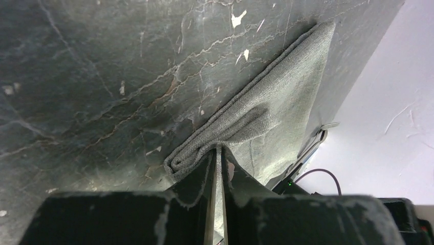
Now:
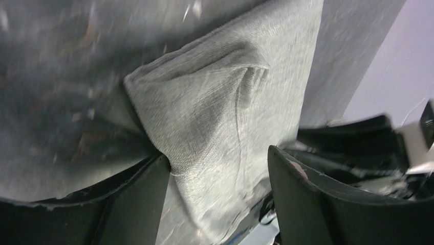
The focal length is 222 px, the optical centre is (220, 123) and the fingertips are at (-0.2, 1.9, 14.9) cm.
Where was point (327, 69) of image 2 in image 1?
[328, 82]
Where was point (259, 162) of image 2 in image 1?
[269, 165]
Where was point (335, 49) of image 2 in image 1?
[336, 66]
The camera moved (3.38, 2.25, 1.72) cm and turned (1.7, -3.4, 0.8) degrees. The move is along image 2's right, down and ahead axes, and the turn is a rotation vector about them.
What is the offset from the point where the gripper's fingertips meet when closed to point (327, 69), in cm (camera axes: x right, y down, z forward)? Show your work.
In image 1: (328, 82)
Lens distortion: small
Corrected for the turn = (328, 82) rotated by (-1.7, 3.4, -0.8) degrees = (344, 86)
Shift in x = 344 - 327 = 17 px
Pixels from centre = 344 - 220 = 124 px
Depth = (focal length * move right - pixels from centre * move ahead) / shift = (222 * 3.38 - 124 * 1.72) / 17 = (750.36 - 213.28) / 17 = 537.08 / 17 = 31.6 cm
Right of the camera = (x - centre x) * depth / focal length = (327 - 220) * 31.6 / 222 = 15.2 cm
Down from the camera = (y - centre y) * depth / focal length = (69 - 123) * 31.6 / 222 = -7.7 cm
From the fingertips = (right, down, depth) - fingertips = (15.2, -7.7, 31.6) - (-0.2, 1.9, 14.9) = (15.4, -9.6, 16.7) cm
Between the fingers? no
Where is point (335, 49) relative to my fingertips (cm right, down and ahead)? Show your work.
In image 1: (336, 66)
Lens distortion: small
Corrected for the turn = (336, 66) rotated by (-1.7, 3.4, -0.8) degrees = (352, 69)
Shift in y = 69 - 49 = 20 px
Pixels from centre = 69 - 123 = -54 px
Depth = (focal length * move down - pixels from centre * move ahead) / shift = (222 * 2.25 - (-54) * 1.72) / 20 = (499.5 - (-92.88)) / 20 = 592.38 / 20 = 29.6 cm
Right of the camera: about 15.5 cm
Down from the camera: about -9.9 cm
From the fingertips = (right, down, depth) - fingertips = (15.5, -9.9, 29.6) - (-0.2, 1.9, 14.9) = (15.7, -11.8, 14.7) cm
Between the fingers? no
